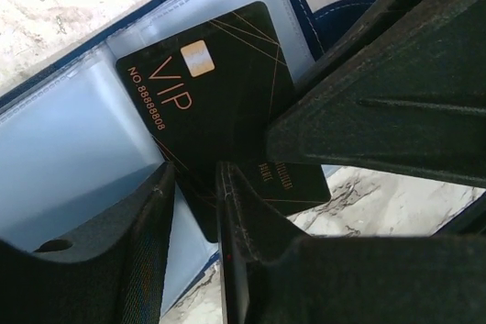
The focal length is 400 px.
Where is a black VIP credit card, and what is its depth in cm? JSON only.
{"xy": [209, 85], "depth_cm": 13.9}
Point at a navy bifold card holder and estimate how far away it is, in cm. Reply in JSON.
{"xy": [66, 110], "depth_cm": 12.9}
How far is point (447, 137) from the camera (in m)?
0.123
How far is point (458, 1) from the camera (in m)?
0.100
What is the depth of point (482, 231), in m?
0.273
